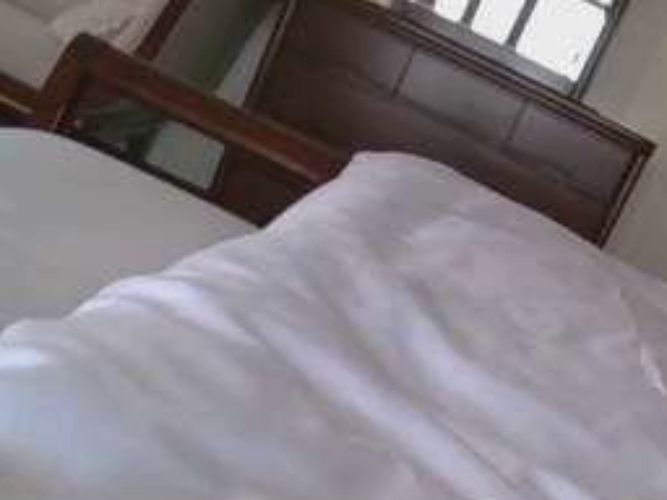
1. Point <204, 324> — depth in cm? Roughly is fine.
I'd say 41 cm.
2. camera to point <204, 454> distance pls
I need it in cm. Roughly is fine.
I'd say 30 cm.
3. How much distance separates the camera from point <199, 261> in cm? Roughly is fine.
Looks like 54 cm.
